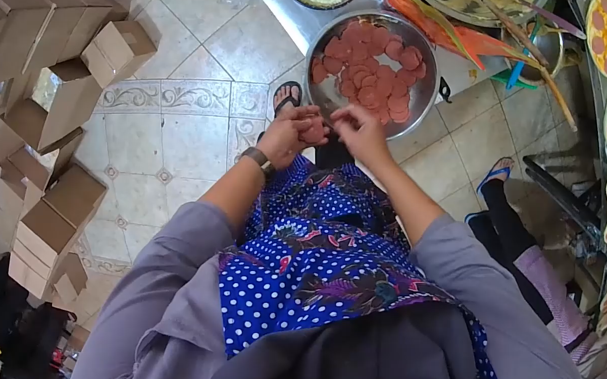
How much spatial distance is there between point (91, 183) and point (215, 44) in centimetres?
94.8

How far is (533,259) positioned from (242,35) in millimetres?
1362

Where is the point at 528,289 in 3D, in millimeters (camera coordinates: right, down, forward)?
(781, 323, 818)

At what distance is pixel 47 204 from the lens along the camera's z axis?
0.90 meters

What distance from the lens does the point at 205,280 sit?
0.22 m

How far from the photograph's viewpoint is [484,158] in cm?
129.2

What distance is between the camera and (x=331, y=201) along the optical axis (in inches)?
17.48

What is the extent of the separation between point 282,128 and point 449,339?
371mm

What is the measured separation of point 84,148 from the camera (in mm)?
1241

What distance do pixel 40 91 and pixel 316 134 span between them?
4.072 feet

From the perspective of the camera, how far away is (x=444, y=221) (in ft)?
1.33

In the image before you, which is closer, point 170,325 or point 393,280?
point 170,325

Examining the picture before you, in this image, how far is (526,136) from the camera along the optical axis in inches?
47.78

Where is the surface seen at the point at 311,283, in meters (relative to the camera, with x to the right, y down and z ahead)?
(0.006, 0.070, 0.222)

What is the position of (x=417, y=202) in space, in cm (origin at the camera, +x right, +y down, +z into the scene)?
(16.9, 1.6, 43.7)

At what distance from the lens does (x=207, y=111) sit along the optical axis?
1.20 meters

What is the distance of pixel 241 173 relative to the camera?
434 millimetres

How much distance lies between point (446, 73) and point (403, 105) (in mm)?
140

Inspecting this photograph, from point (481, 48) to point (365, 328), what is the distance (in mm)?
673
